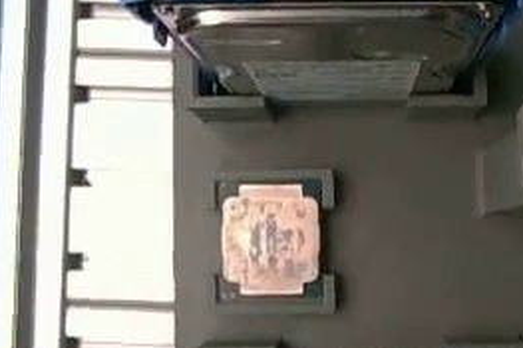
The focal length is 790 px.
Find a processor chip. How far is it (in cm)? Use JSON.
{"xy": [271, 237], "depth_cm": 35.0}
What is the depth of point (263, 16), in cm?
22.0
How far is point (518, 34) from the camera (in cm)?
36.8
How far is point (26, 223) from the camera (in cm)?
37.3
